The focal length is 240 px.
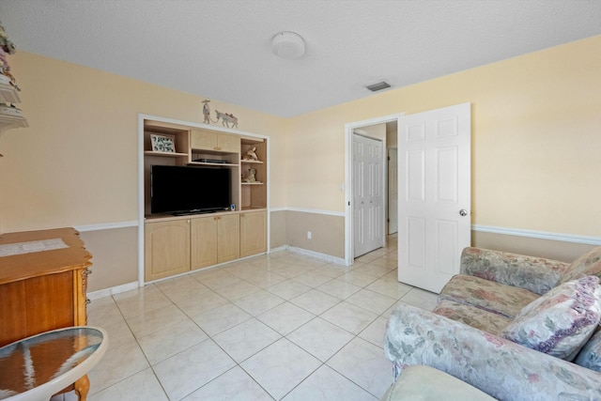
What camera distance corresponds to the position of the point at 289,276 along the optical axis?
3.22 meters

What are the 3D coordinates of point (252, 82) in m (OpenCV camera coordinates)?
(-0.57, -1.39, 2.85)

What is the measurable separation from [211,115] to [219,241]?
1829 mm

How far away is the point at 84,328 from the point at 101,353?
24cm

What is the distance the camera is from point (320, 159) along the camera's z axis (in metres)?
3.93

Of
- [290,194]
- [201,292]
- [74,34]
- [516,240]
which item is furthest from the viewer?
[290,194]

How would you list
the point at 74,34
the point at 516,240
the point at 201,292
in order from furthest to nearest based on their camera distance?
the point at 201,292
the point at 516,240
the point at 74,34

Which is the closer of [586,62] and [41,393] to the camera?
[41,393]

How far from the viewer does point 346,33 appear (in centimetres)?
192

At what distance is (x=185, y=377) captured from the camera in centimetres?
155

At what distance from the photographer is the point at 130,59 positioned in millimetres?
2334

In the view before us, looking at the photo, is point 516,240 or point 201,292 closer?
point 516,240

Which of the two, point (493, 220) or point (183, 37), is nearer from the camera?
point (183, 37)

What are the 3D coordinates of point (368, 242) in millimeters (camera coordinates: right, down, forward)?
(1198, 743, 4262)

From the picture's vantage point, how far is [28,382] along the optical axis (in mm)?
913

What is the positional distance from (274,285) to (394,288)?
142cm

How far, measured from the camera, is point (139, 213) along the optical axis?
2.85 m

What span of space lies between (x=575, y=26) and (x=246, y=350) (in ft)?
11.4

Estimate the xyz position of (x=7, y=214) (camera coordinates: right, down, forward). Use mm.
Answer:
(-2586, 124, 2135)

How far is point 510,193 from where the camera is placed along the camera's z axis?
2.32m

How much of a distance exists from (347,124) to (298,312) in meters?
2.60

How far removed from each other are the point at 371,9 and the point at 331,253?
306 cm

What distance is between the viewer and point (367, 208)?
13.7 feet
